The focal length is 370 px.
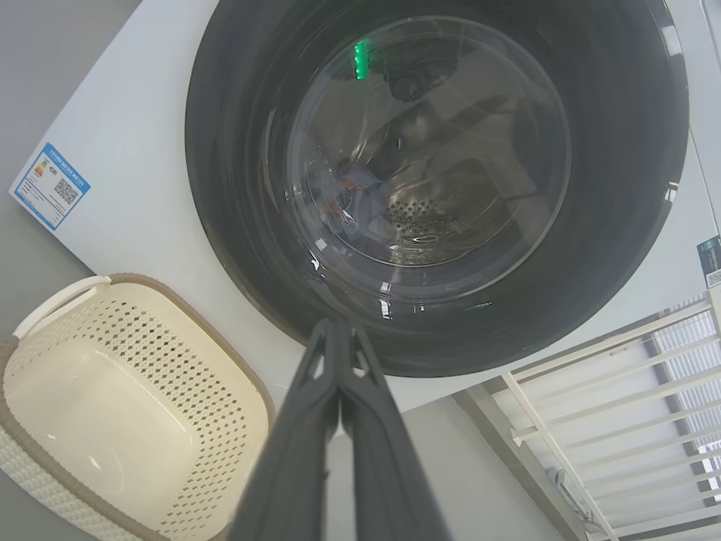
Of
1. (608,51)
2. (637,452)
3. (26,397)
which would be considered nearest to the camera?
(608,51)

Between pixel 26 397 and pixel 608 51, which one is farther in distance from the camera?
pixel 26 397

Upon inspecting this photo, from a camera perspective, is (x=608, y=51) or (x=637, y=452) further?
(x=637, y=452)

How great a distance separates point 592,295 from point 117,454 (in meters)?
0.578

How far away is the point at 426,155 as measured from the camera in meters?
0.386

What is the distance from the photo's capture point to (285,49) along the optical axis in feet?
1.059

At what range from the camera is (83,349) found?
1.472 feet

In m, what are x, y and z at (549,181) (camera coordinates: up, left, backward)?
(0.090, -0.191, -0.368)

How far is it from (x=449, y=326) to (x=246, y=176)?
28.7 cm

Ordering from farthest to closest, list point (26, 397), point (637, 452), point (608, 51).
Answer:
point (637, 452) → point (26, 397) → point (608, 51)

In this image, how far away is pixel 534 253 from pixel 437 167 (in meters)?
0.141

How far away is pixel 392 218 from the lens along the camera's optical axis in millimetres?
424

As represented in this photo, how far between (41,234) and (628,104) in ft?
2.271

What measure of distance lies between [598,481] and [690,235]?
5.782 ft

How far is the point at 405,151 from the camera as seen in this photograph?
38.6 cm

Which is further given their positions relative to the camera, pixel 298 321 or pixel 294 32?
pixel 298 321

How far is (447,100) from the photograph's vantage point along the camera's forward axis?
0.357 metres

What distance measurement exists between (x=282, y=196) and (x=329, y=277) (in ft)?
0.359

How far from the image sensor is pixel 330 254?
0.438m

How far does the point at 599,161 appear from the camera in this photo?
33.5 centimetres

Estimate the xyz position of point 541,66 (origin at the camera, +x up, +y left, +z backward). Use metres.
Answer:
(0.185, -0.164, -0.324)

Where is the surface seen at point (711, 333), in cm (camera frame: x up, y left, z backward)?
(-22.3, -123.1, -126.3)

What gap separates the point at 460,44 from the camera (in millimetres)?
328
